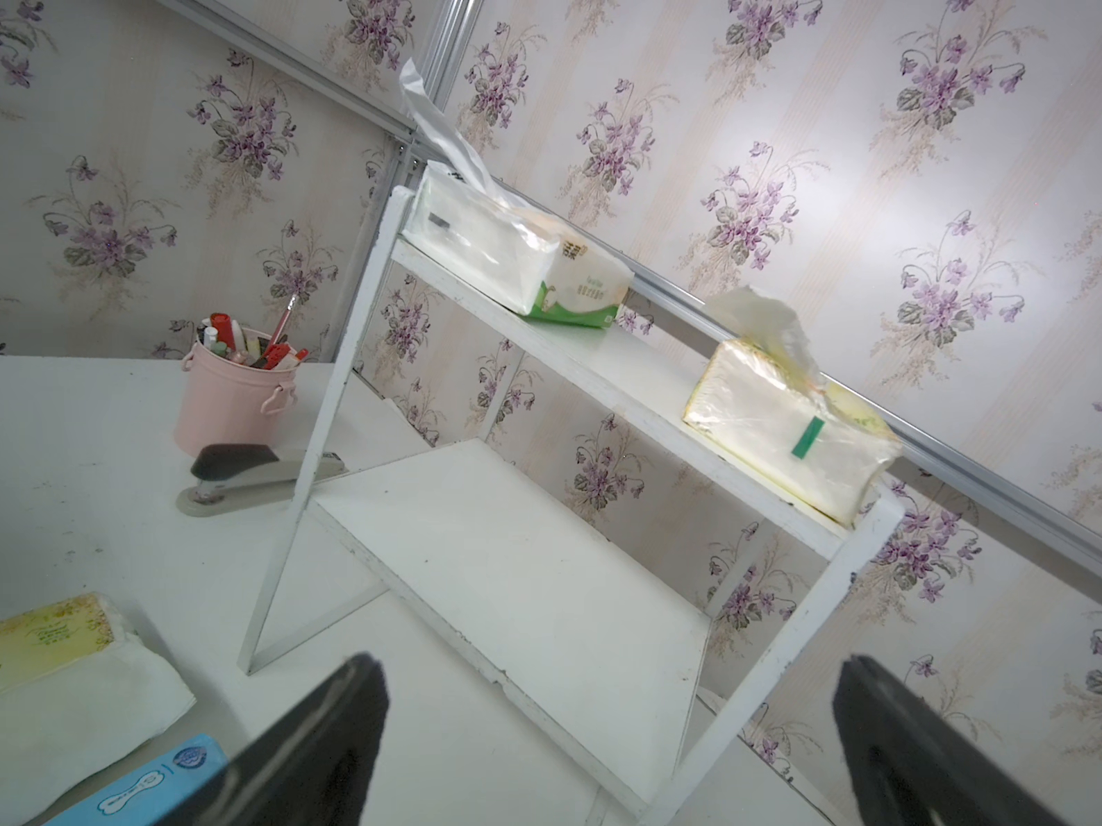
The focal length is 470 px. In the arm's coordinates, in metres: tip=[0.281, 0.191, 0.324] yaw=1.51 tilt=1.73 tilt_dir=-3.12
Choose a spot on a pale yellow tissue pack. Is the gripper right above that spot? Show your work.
Pale yellow tissue pack: at (766, 406)
Where the gripper would land: below the picture
Offset right in the picture ≈ 0.061 m
Offset up in the picture ≈ 0.138 m
Picture right, in the arm's axes = (cos(yaw), sin(yaw)) = (cos(1.51), sin(1.51)) = (0.061, 0.998)
Picture up, in the arm's axes = (-sin(yaw), cos(yaw)) = (-0.998, 0.061)
Move = offset right × picture right + offset up × picture up = 0.061 × (0.061, 0.998) + 0.138 × (-0.998, 0.061) = (-0.134, 0.069) m
New position = tip + move = (0.281, 0.191) + (-0.134, 0.069) = (0.147, 0.260) m
Length of the move = √((-0.134)² + 0.069²) = 0.151 m
Lined up (within 0.02 m)? 0.151 ≥ 0.02, so no
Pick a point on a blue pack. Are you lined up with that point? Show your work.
Blue pack: at (127, 805)
Where the gripper would land: below the picture
Offset right in the picture ≈ -0.136 m
Offset up in the picture ≈ 0.091 m
Picture right, in the arm's axes = (cos(yaw), sin(yaw)) = (cos(1.51), sin(1.51)) = (0.061, 0.998)
Picture up, in the arm's axes = (-sin(yaw), cos(yaw)) = (-0.998, 0.061)
Move = offset right × picture right + offset up × picture up = -0.136 × (0.061, 0.998) + 0.091 × (-0.998, 0.061) = (-0.099, -0.130) m
New position = tip + move = (0.281, 0.191) + (-0.099, -0.130) = (0.182, 0.061) m
Length of the move = √((-0.099)² + (-0.130)²) = 0.163 m
Lined up (within 0.02 m)? 0.163 ≥ 0.02, so no
